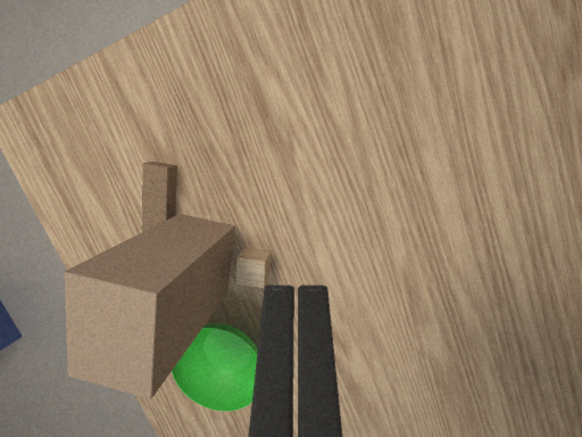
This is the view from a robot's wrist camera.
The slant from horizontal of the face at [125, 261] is 90 deg.
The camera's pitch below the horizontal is 73 deg.
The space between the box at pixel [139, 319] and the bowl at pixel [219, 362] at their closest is 2.7 cm.
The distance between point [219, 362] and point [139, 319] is 29.6 cm.
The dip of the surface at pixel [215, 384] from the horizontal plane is 51 deg.
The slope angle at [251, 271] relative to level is 0 deg.
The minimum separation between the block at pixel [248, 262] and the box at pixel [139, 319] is 1.8 cm.
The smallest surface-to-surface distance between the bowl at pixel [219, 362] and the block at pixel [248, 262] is 6.9 cm.
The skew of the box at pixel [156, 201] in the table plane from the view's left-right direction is 82 deg.
